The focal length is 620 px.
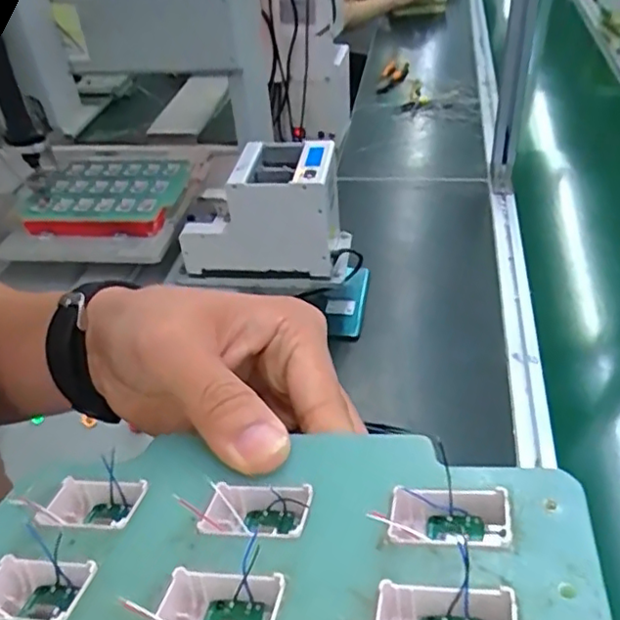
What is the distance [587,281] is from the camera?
1.896 m

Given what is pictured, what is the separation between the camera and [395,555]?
0.156 metres

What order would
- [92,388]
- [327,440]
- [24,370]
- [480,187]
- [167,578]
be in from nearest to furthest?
[167,578] < [327,440] < [92,388] < [24,370] < [480,187]

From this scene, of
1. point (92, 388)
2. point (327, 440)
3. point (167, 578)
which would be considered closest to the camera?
point (167, 578)

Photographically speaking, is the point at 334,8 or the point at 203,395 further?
the point at 334,8

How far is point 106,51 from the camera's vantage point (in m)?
0.845

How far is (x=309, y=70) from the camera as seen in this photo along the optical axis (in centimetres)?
122.6

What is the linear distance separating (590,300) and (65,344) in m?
1.937

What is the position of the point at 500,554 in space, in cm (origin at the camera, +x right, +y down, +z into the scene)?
(4.6, 6.0, 15.1)

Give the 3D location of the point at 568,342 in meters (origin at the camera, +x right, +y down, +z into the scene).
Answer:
(0.893, 0.113, 2.146)

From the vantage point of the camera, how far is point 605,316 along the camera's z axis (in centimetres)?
190.2

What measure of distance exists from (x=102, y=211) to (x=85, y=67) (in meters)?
0.199

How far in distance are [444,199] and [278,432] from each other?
3.398ft

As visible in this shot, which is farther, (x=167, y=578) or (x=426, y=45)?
(x=426, y=45)

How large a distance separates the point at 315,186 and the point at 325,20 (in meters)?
0.592

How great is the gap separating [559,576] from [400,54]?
1784mm

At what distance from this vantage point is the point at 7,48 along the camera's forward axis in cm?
77.4

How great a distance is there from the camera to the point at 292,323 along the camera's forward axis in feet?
0.755

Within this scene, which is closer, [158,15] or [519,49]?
[158,15]

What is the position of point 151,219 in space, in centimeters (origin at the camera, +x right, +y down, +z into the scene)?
(-21.8, -12.4, 85.3)

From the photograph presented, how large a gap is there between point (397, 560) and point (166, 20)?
0.827 meters

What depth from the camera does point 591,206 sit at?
1666 millimetres

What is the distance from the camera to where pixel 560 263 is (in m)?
1.960
